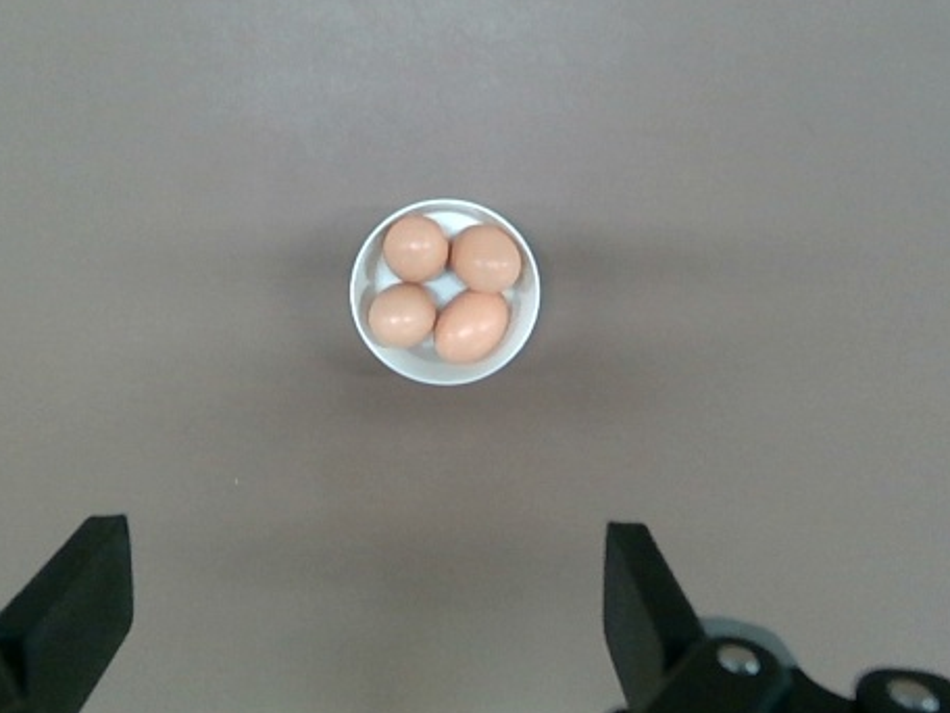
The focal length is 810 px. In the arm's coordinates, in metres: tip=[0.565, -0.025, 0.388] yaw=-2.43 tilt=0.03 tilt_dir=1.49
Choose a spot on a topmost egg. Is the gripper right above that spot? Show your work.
Topmost egg: pixel (415, 247)
Where the gripper would land: (415, 267)
Error right in the image ≈ 0.000 m
Error up in the image ≈ 0.013 m
Image right, in the arm's axes = (cos(yaw), sin(yaw)) = (cos(-2.43), sin(-2.43)) = (-0.757, -0.653)
Image up, in the arm's axes = (-sin(yaw), cos(yaw)) = (0.653, -0.757)
Move = error right × image right + error up × image up = 0.000 × (-0.757, -0.653) + 0.013 × (0.653, -0.757) = (0.008, -0.010) m
New position = tip + move = (0.565, -0.025) + (0.008, -0.010) = (0.573, -0.035) m
Length of the move = √(0.008² + (-0.010)²) = 0.013 m
Lined up (within 0.02 m)? 0.013 < 0.02, so yes
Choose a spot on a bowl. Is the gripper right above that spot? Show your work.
Bowl: pixel (419, 365)
Where the gripper would land: (415, 267)
Error right in the image ≈ 0.002 m
Error up in the image ≈ -0.069 m
Image right, in the arm's axes = (cos(yaw), sin(yaw)) = (cos(-2.43), sin(-2.43)) = (-0.757, -0.653)
Image up, in the arm's axes = (-sin(yaw), cos(yaw)) = (0.653, -0.757)
Move = error right × image right + error up × image up = 0.002 × (-0.757, -0.653) + (-0.069) × (0.653, -0.757) = (-0.047, 0.051) m
New position = tip + move = (0.565, -0.025) + (-0.047, 0.051) = (0.518, 0.026) m
Length of the move = √((-0.047)² + 0.051²) = 0.069 m
Lined up (within 0.02 m)? 0.069 ≥ 0.02, so no
